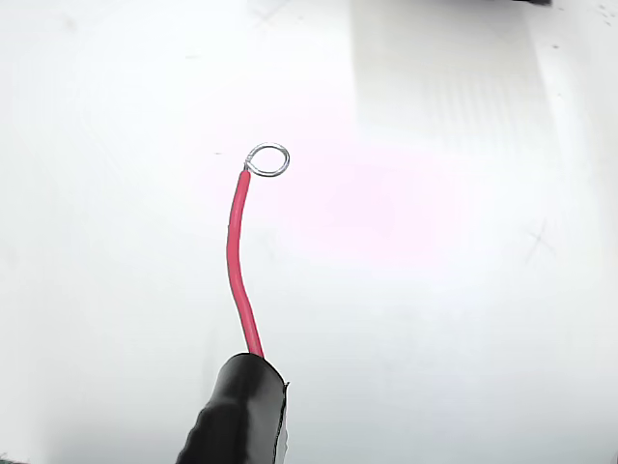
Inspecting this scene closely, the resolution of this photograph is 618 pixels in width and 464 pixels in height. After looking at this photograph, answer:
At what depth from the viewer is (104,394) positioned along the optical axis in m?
0.231

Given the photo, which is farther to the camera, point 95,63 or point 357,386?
point 95,63

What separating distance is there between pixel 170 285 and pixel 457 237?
0.113 m

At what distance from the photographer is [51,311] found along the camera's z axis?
0.805ft

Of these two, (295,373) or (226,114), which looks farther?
(226,114)

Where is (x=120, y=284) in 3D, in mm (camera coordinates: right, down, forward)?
(-81, 20, 251)

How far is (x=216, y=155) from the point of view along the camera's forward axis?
27.6 cm

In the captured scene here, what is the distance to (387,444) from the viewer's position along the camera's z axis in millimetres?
224

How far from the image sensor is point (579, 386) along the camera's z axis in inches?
9.09

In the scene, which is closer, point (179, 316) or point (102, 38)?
point (179, 316)

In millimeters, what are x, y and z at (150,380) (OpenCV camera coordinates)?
(-66, 54, 234)

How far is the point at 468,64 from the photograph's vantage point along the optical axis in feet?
0.973

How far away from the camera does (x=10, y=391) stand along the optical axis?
0.756ft

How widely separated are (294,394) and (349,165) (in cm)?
9.7

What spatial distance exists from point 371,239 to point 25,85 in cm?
19.1

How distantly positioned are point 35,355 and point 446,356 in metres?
0.160

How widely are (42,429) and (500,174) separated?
21.4 centimetres

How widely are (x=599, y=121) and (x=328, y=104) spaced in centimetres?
12.7

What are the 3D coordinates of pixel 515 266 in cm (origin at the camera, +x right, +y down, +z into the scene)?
(7.4, 1.2, 25.3)

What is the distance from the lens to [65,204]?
0.267 meters

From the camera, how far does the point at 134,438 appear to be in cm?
22.4
